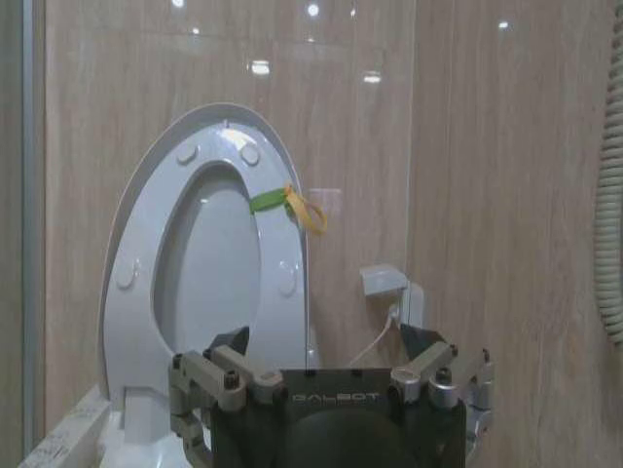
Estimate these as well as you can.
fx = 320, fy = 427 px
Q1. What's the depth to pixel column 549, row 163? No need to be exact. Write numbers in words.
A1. thirty-nine centimetres

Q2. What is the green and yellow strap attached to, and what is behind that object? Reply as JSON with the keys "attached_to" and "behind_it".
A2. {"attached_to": "raised toilet seat", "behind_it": "toilet lid"}

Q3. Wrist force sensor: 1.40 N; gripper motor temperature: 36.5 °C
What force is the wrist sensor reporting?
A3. 1.40 N

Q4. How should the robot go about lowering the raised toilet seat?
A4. Grip it near its free upper edge and guide it down slowly so it doesn't slam.

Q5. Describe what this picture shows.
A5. A two-fingered robot gripper faces a toilet with its seat and lid raised, in a bathroom with glossy beige walls.

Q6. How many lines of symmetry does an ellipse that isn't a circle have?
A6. It has two lines of symmetry, one along each axis.

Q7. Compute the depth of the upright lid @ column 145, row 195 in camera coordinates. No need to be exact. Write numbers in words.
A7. sixty-two centimetres

